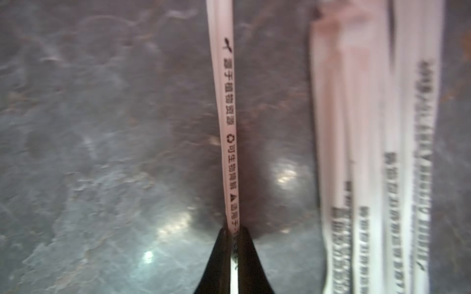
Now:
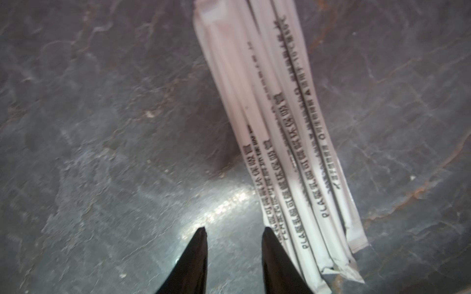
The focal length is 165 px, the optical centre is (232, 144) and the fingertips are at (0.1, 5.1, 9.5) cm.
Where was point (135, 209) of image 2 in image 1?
[163, 253]
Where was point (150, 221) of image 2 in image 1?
[178, 270]
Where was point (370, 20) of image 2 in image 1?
out of view
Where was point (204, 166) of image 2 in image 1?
[266, 216]
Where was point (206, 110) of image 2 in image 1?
[289, 150]
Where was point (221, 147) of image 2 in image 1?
[296, 198]
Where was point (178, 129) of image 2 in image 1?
[248, 167]
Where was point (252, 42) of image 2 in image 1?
[384, 82]
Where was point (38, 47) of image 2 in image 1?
[79, 18]
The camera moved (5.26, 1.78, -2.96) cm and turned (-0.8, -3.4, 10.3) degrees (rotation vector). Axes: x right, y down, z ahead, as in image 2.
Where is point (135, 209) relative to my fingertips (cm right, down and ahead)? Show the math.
Same point in image 1: (163, 253)
Lens distortion: small
Corrected for the turn = (163, 253) rotated by (0.8, 3.4, -10.3) degrees = (194, 257)
Parallax in x = 194 - 135 = 59 px
Pixels from centre = 194 - 232 = -38 px
Depth = (focal length * move right - pixels from centre * move ahead) / parallax = (165 * 5.26 - (-38) * (-2.96)) / 59 = (867.9 - 112.48) / 59 = 755.42 / 59 = 12.8 cm
Right of the camera ≈ -7.5 cm
Down from the camera ≈ 4.7 cm
Offset = (right, down, depth) - fingertips = (-7.5, 4.7, 12.8) - (0.1, 5.1, 9.5) = (-7.6, -0.4, 3.3) cm
Between the fingers? no
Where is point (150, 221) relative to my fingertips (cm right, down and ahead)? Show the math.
Same point in image 1: (178, 270)
Lens distortion: small
Corrected for the turn = (178, 270) rotated by (0.8, 3.4, -10.3) degrees = (212, 271)
Parallax in x = 212 - 150 = 62 px
Pixels from centre = 212 - 232 = -20 px
Depth = (focal length * move right - pixels from centre * move ahead) / parallax = (165 * 5.26 - (-20) * (-2.96)) / 62 = (867.9 - 59.2) / 62 = 808.7 / 62 = 13.0 cm
Right of the camera ≈ -6.5 cm
Down from the camera ≈ 5.6 cm
Offset = (right, down, depth) - fingertips = (-6.5, 5.6, 13.0) - (0.1, 5.1, 9.5) = (-6.6, 0.5, 3.5) cm
Between the fingers? no
